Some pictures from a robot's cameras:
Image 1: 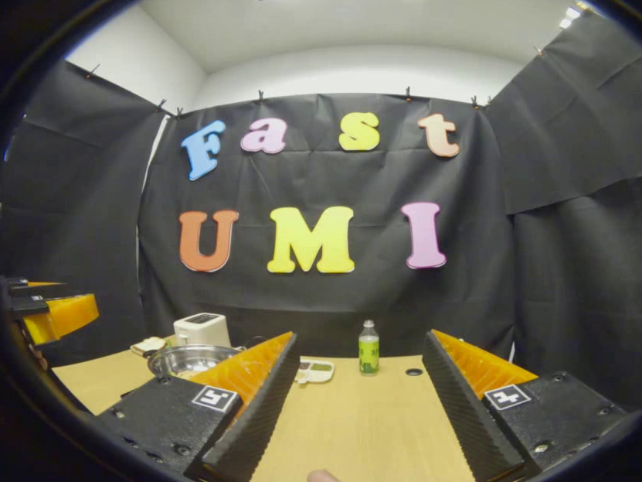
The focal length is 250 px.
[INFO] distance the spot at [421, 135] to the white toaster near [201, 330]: 1299 mm.
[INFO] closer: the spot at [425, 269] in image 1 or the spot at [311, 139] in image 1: The spot at [425, 269] in image 1.
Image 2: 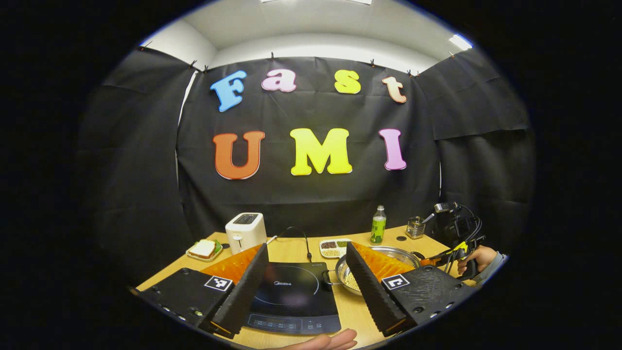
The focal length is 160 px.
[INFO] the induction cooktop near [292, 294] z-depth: 279 mm.
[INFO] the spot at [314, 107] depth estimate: 840 mm.
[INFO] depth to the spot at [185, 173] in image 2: 725 mm.
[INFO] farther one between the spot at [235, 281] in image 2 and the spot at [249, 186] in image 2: The spot at [249, 186] in image 2.
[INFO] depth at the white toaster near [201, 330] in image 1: 680 mm.
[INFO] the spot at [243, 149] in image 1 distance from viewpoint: 1119 mm.
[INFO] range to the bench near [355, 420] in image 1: 417 mm.
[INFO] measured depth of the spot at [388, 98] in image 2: 807 mm.
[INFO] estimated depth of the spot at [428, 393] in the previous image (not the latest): 492 mm.
